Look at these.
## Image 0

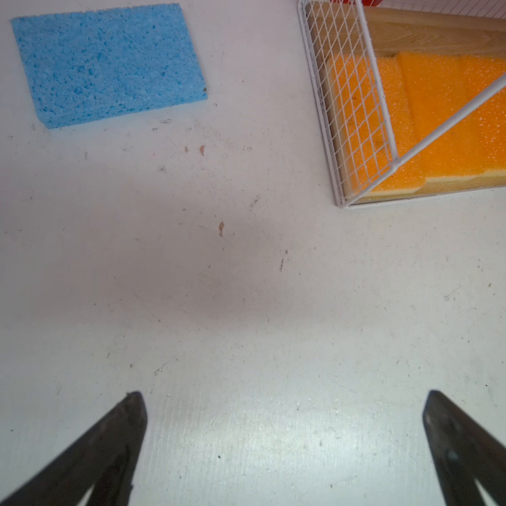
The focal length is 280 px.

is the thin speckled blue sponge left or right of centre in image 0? left
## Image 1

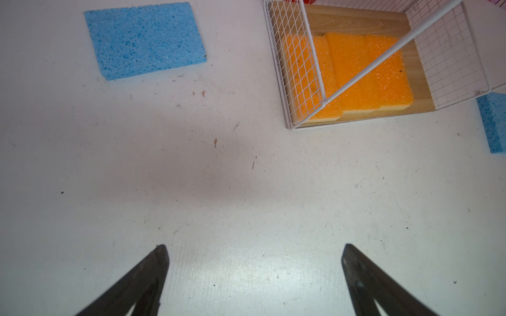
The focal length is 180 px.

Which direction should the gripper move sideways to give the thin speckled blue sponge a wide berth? right
